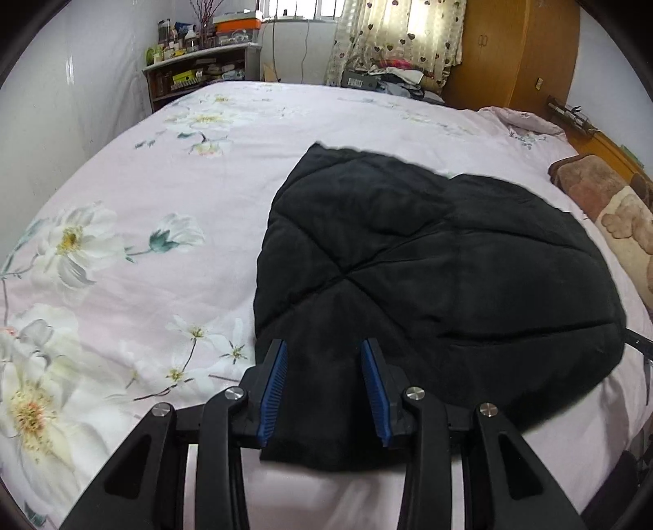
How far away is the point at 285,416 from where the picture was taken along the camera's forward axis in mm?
121

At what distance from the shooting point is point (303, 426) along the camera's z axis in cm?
11.6

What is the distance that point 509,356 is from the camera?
10.8 centimetres

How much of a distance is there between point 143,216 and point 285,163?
0.210 metres

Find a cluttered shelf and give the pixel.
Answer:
(196, 77)

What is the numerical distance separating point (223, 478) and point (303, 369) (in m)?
0.091

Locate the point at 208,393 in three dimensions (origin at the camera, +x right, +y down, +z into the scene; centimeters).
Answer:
(-7.7, 7.7, 14.6)

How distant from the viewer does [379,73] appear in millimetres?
1201

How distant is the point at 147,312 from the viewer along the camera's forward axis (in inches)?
6.67

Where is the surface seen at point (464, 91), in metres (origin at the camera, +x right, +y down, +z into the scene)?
(0.997, -1.328, 1.175)

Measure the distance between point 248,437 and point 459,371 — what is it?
4.14 inches

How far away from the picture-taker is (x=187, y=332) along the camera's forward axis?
169mm

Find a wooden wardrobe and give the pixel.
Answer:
(509, 53)

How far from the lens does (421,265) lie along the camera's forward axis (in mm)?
141

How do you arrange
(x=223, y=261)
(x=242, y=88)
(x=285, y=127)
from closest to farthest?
(x=223, y=261), (x=285, y=127), (x=242, y=88)

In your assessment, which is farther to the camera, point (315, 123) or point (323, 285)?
point (315, 123)

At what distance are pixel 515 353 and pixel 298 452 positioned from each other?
0.132 metres

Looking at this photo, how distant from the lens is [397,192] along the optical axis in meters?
0.169

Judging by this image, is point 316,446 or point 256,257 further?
point 256,257

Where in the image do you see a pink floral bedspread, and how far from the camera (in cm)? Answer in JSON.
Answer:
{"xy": [163, 203], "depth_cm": 24.4}
